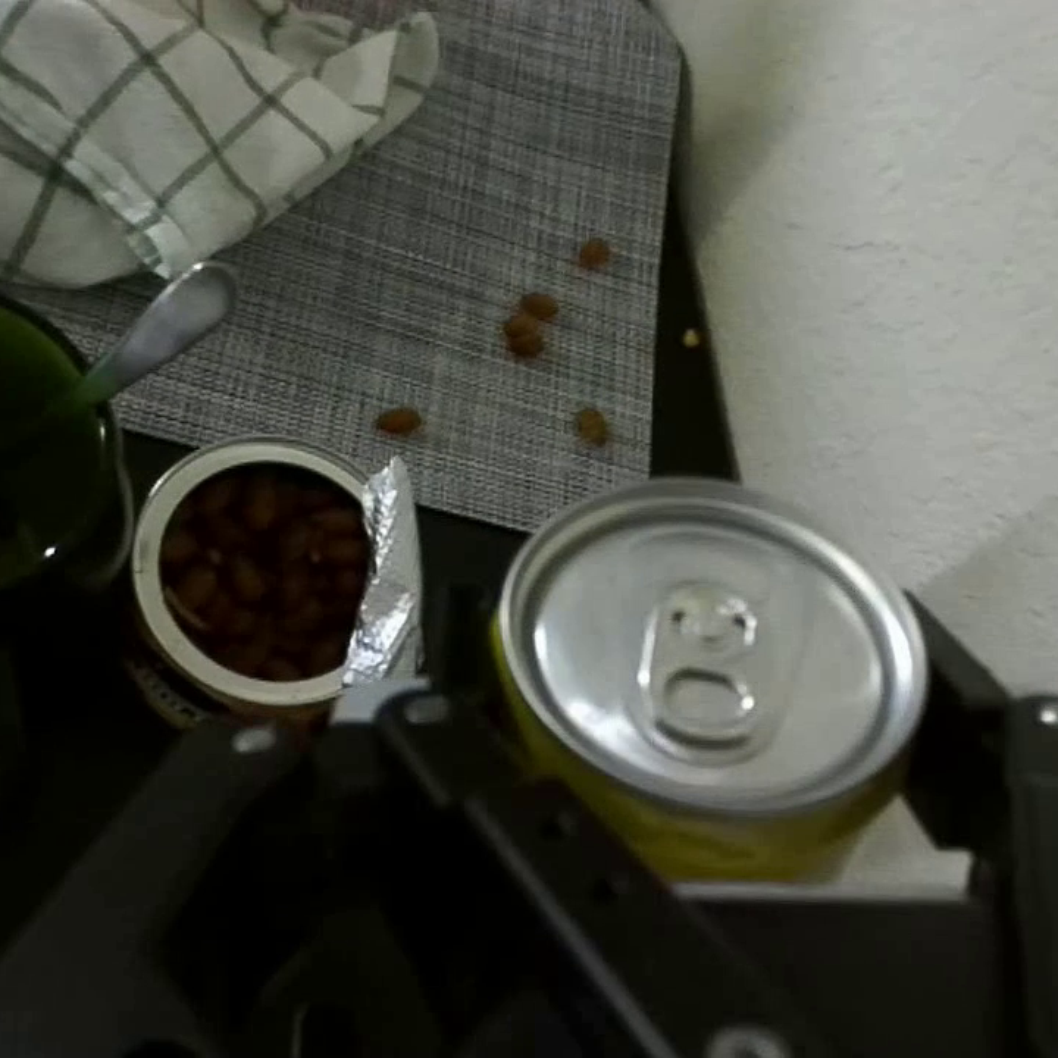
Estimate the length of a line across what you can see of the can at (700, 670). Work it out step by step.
Actual span: about 5.9 cm
Endpoints: (532, 539), (879, 809)
Span in pixels = sqrt((879 - 532)^2 + (809 - 539)^2) = 440 px
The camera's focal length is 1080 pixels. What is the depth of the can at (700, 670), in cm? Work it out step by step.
Distance = focal length * actual span / span in pixels = 1080 * 5.9 / 440 = 14.5 cm
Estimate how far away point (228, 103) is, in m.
0.39
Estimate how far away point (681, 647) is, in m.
0.15
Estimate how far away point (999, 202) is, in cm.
36.3
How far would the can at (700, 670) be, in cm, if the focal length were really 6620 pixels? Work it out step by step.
Distance = focal length * actual span / span in pixels = 6620 * 5.9 / 440 = 88.8 cm
